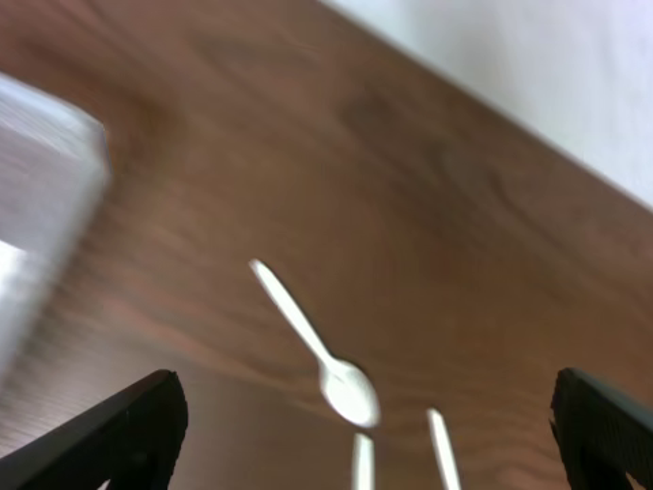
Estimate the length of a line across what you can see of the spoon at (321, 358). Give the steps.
Physical span ≈ 14.9 cm
Edge pixels: (268, 294), (376, 424)
Apparent span = √((376 − 268)² + (424 − 294)²) = 169 px
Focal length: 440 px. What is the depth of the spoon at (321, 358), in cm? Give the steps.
Depth = focal length × physical span ÷ apparent span = 440 × 14.9 ÷ 169 = 38.8 cm
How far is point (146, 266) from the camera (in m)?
0.347
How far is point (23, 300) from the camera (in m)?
0.318
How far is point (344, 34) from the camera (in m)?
0.428
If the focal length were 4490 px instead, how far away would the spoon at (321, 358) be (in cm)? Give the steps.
Depth = focal length × physical span ÷ apparent span = 4490 × 14.9 ÷ 169 = 395.9 cm
